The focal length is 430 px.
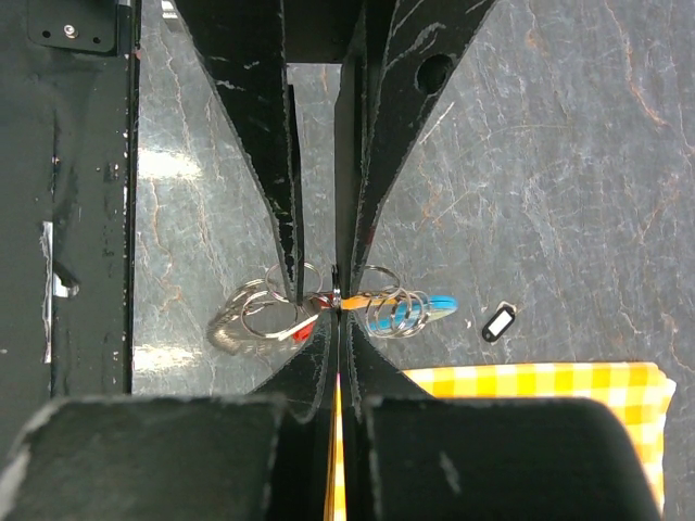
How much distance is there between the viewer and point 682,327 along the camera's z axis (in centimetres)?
55.9

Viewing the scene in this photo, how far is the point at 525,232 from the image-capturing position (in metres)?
0.502

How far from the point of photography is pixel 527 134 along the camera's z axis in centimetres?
50.7

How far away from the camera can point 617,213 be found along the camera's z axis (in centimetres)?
53.7

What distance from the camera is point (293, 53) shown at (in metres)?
0.137

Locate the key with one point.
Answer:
[305, 330]

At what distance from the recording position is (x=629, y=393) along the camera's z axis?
0.524 m

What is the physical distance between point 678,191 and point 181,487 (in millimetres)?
711

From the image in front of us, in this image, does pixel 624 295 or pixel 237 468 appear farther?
pixel 624 295

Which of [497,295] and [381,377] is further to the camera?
[497,295]

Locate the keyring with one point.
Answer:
(393, 313)

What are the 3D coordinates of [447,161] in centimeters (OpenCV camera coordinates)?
(11.6, -11.4, 48.0)

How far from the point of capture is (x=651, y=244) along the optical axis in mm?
549

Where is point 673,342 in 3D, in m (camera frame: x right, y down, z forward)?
(0.434, 0.107, 0.555)

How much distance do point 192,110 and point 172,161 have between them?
0.055 meters

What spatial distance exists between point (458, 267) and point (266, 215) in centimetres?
22.0

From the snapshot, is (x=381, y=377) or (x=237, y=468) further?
(x=381, y=377)

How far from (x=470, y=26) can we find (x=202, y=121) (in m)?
0.385

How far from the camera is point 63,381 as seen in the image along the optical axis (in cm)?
37.7

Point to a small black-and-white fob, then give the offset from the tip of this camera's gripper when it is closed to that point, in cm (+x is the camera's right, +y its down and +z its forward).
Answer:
[500, 322], offset (17.9, 5.0, 33.7)
